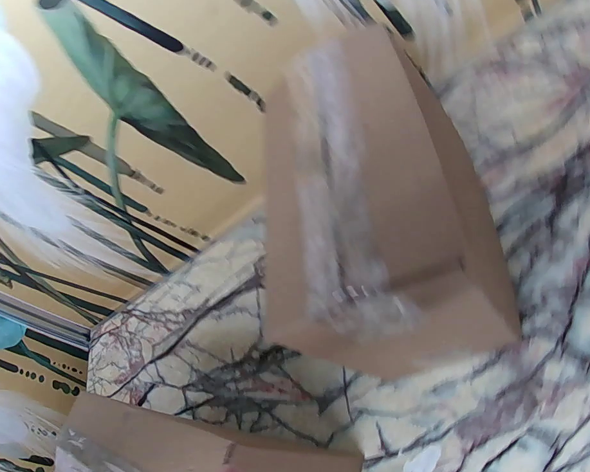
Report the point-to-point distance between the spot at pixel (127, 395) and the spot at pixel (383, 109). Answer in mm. 573 mm
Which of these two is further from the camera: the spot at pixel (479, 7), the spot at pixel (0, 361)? The spot at pixel (0, 361)
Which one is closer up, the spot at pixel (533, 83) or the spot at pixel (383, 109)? The spot at pixel (383, 109)
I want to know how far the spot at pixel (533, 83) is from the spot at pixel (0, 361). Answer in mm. 942 mm
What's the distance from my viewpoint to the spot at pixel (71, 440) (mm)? 332 mm
